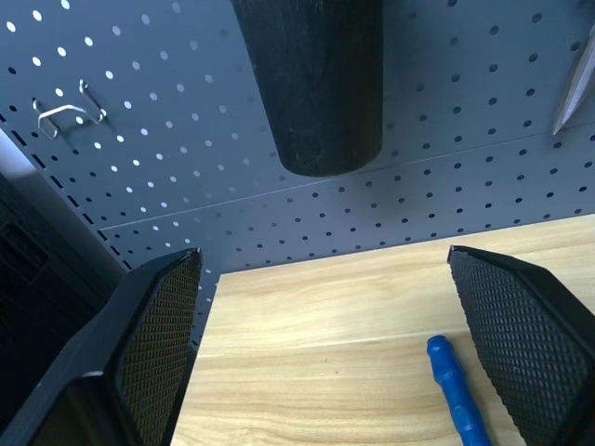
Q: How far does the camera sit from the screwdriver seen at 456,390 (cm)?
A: I'd say 23.7 centimeters.
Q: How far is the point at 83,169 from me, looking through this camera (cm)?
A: Somewhere near 34.8 centimeters.
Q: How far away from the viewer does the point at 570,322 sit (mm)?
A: It's about 64 millimeters away.
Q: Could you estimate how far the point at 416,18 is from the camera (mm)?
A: It's roughly 233 millimeters from the lens.
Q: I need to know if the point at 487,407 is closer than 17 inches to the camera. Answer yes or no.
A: yes
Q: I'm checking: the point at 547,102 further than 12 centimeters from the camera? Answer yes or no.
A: yes
